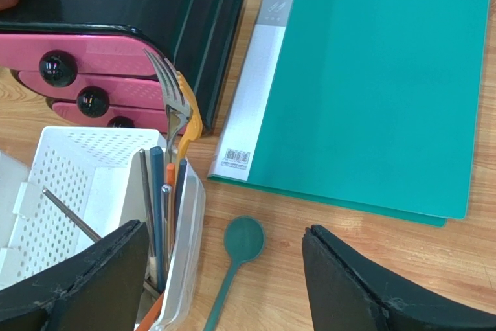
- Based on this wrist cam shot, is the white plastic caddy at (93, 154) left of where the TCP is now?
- yep
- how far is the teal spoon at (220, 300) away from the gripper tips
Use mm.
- about 271 mm
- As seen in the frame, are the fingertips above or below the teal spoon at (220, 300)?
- above
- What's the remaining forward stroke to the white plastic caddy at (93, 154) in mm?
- about 224 mm
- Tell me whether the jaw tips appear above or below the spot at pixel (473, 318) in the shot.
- above
